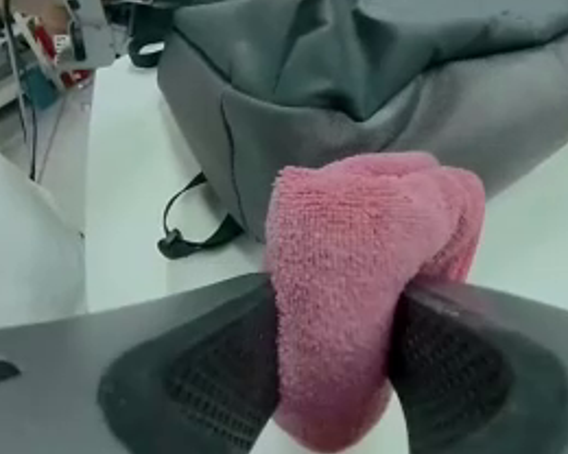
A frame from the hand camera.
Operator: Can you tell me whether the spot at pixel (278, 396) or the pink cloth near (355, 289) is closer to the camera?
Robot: the pink cloth near (355, 289)
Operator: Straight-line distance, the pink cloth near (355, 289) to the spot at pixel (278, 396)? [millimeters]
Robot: 49 mm
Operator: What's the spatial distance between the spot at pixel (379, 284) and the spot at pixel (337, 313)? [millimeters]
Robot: 12 mm
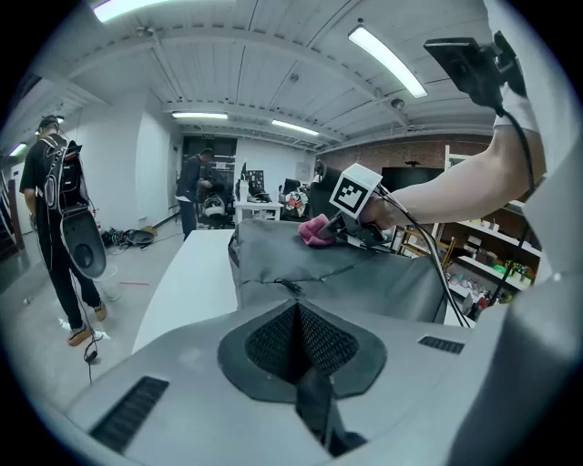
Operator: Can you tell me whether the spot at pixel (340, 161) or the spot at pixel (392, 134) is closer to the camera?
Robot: the spot at pixel (392, 134)
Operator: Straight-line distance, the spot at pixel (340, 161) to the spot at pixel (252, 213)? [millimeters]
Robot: 3249 mm
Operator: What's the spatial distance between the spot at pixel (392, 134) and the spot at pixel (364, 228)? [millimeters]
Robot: 3627 mm
